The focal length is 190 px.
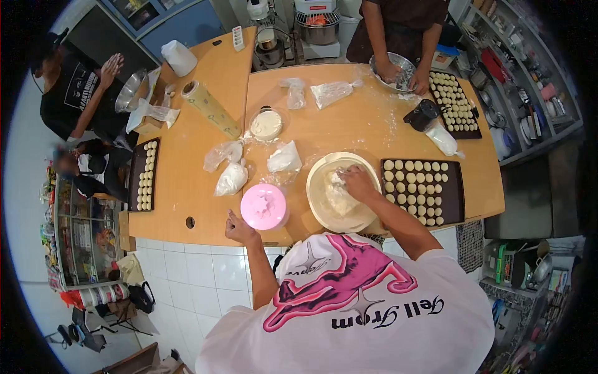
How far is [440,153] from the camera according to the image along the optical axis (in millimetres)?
579

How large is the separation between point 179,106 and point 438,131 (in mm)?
1185

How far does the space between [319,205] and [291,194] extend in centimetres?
9.8

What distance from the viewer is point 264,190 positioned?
483 millimetres

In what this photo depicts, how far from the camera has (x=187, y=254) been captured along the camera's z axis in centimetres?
135.8

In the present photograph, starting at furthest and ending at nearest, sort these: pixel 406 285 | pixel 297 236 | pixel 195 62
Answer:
pixel 195 62 > pixel 297 236 > pixel 406 285

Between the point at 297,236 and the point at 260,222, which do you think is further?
the point at 297,236

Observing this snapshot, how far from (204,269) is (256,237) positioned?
3.960 feet

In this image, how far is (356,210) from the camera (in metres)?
0.596

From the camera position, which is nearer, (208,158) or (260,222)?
(260,222)

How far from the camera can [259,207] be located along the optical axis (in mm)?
463

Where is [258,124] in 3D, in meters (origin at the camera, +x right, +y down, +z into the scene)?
(-0.145, -0.230, 0.651)

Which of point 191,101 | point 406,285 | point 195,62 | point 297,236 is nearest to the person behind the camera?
point 406,285

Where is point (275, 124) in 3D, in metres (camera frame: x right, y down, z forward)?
(-0.085, -0.226, 0.647)

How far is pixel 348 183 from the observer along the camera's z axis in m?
0.536

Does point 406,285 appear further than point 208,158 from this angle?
No

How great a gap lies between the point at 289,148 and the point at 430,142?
1.792ft

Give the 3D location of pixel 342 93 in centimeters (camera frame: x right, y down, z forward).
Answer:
(16.0, -35.4, 64.1)

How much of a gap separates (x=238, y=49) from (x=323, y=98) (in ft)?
1.889

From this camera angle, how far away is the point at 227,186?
605 mm

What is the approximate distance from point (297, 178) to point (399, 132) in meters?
0.419

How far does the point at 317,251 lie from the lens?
0.389 metres

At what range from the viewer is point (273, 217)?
18.46 inches
